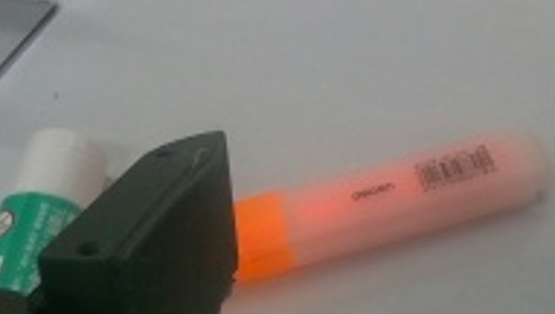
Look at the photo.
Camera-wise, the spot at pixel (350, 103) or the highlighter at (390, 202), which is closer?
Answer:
highlighter at (390, 202)
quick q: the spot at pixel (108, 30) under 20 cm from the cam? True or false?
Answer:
false
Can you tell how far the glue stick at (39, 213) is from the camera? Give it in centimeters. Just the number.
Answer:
20
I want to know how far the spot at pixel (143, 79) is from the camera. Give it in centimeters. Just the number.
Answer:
27
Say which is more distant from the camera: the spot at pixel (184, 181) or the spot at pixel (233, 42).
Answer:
spot at pixel (233, 42)
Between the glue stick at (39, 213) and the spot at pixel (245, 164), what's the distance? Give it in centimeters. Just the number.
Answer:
6
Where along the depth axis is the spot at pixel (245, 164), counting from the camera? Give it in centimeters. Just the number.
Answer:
23
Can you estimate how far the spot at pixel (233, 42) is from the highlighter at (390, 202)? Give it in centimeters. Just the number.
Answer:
12
